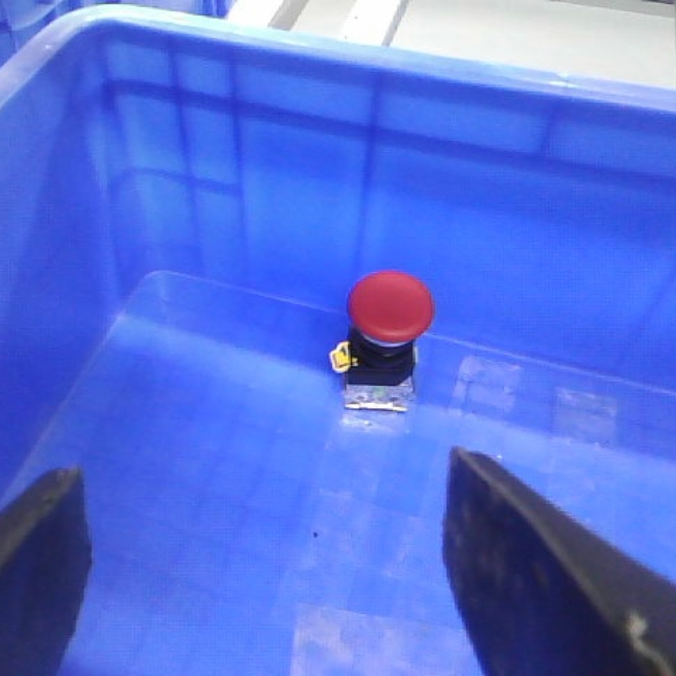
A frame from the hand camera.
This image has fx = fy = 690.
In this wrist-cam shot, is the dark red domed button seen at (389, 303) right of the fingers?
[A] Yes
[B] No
[A] Yes
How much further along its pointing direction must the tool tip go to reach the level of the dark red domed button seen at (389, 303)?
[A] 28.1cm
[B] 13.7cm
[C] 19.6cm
[C] 19.6cm
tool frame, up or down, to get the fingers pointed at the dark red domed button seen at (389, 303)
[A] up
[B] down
[B] down
